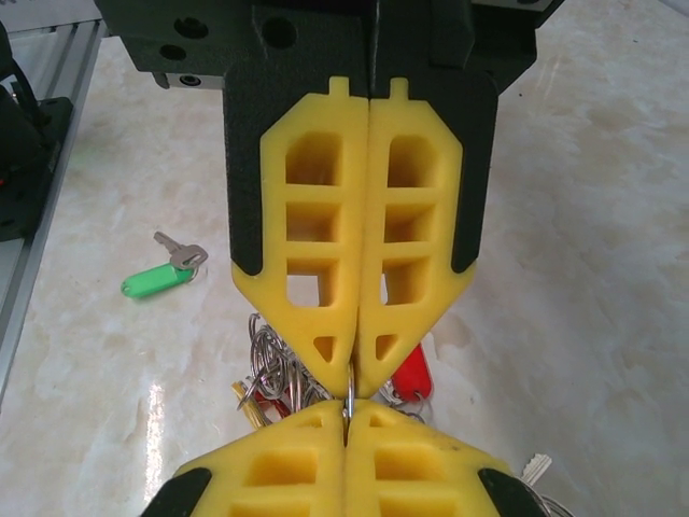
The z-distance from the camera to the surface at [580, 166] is 35.4 cm.
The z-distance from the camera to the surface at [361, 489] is 5.9 cm.
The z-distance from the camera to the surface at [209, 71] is 10.8 cm.
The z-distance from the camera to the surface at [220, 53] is 9.9 cm.
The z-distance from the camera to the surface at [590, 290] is 28.1 cm.
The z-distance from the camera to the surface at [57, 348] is 27.6 cm.
